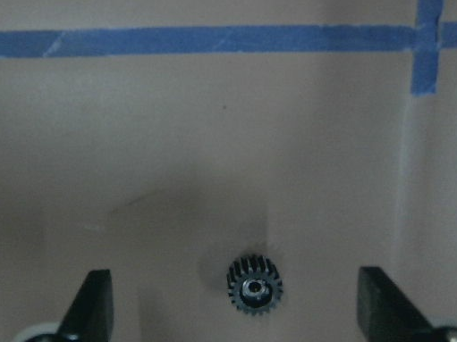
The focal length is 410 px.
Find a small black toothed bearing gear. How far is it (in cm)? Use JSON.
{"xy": [254, 279], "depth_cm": 16.7}
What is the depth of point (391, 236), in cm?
17.1
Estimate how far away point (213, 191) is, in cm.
16.6
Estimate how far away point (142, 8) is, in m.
0.153
